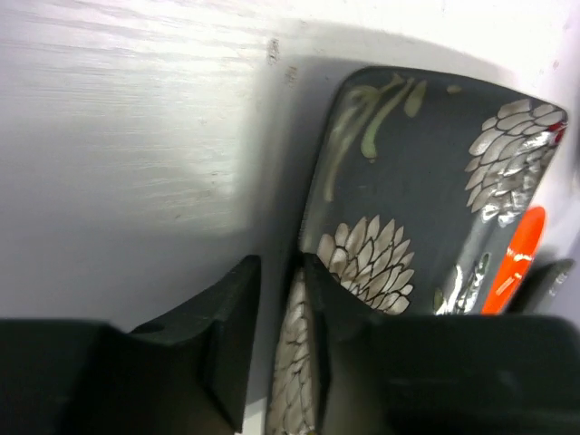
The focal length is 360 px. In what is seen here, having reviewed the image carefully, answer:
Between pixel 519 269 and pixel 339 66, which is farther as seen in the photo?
pixel 519 269

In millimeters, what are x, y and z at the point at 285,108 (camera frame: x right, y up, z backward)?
(-2, 38, -117)

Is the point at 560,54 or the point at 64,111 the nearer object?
the point at 64,111

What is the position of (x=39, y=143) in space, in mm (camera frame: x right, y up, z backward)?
(-58, 18, -80)

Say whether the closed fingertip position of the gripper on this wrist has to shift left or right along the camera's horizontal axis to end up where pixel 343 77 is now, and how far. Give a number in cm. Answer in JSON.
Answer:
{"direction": "right", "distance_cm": 2.4}

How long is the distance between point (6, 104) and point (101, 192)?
0.027 metres

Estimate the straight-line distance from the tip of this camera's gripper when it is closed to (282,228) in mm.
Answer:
16

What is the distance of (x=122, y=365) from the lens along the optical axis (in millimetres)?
38

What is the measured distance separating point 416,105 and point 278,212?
7.0 centimetres

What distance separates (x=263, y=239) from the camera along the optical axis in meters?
0.137

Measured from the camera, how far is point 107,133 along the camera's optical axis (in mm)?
88

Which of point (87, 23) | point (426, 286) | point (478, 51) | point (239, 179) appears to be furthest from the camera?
point (426, 286)

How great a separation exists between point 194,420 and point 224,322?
20 millimetres

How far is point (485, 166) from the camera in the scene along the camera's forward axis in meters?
0.190

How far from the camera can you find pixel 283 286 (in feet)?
0.496

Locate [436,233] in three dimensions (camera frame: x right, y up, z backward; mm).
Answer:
(81, -6, -199)

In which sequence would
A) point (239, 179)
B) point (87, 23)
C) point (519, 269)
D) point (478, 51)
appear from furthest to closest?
point (519, 269) > point (478, 51) > point (239, 179) > point (87, 23)

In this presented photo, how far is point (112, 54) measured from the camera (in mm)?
81

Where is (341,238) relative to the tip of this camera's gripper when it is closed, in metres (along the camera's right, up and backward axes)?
(0.027, 0.009, -0.005)

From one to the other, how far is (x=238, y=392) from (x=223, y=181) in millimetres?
63

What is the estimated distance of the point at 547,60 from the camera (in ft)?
0.735

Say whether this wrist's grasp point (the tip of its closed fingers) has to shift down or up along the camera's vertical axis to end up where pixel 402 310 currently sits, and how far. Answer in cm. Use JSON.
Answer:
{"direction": "down", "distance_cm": 3.9}

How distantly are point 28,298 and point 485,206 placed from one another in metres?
0.222

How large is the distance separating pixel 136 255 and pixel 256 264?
0.042m

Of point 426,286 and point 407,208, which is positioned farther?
point 426,286

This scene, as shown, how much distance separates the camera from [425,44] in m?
0.146

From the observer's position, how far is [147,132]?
9.3 centimetres
